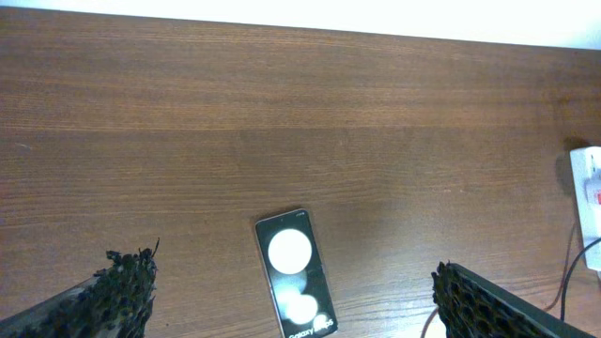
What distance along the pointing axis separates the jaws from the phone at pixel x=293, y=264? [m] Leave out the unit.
0.225
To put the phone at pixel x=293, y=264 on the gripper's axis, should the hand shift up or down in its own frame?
down
